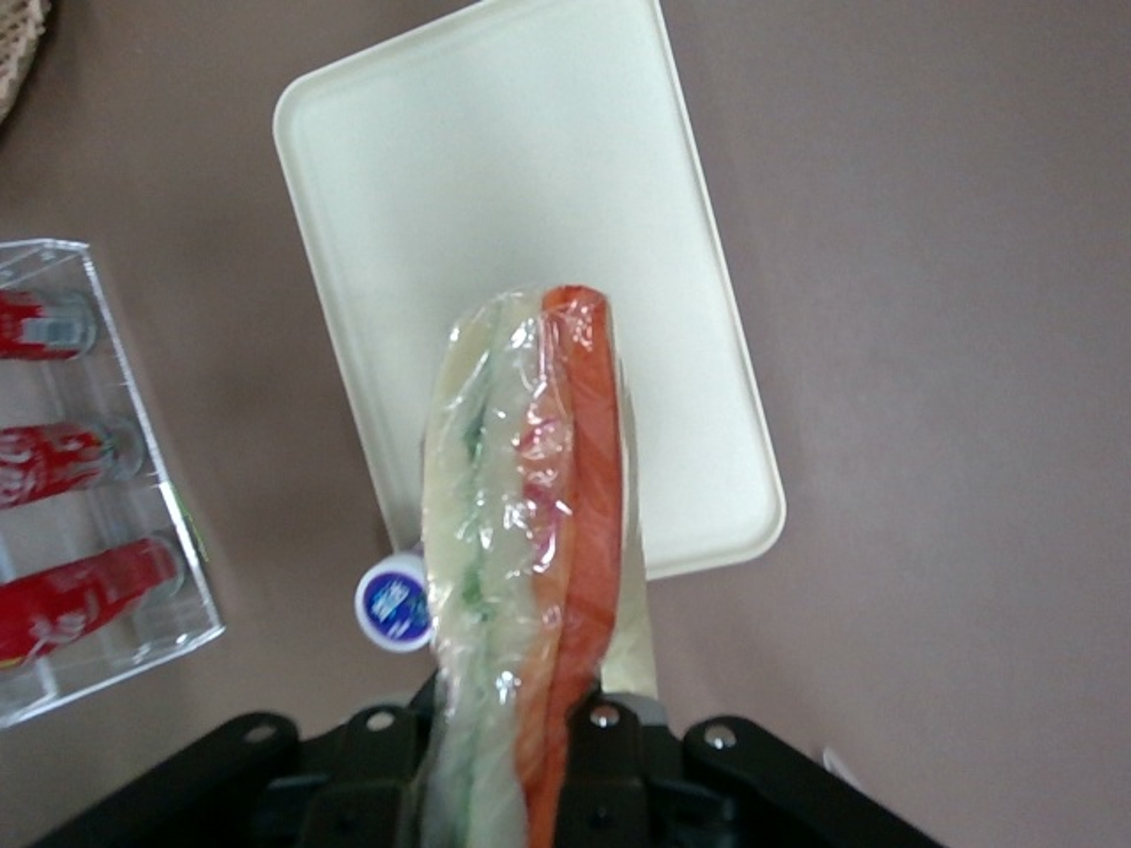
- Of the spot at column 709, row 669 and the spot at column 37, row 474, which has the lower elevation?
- the spot at column 709, row 669
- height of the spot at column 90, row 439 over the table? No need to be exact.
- 5 cm
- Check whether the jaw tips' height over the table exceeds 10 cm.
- yes
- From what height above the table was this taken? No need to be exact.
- 44 cm
